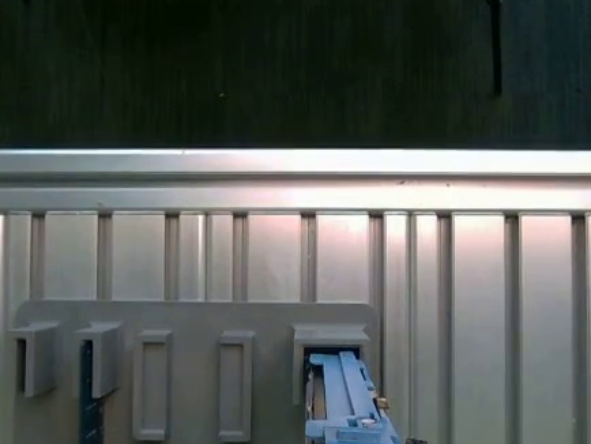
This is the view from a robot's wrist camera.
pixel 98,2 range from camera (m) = 1.19
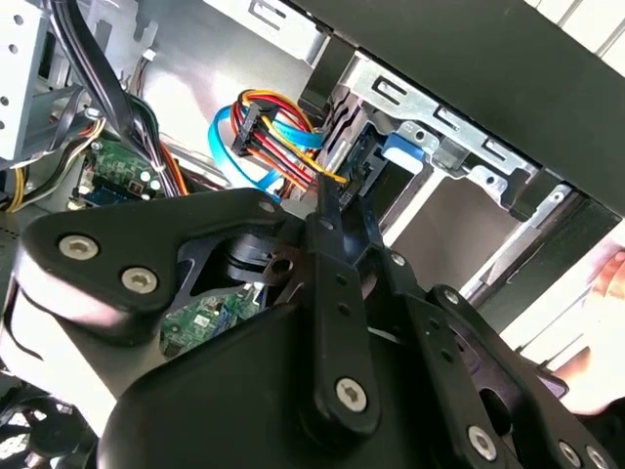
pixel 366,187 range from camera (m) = 0.17
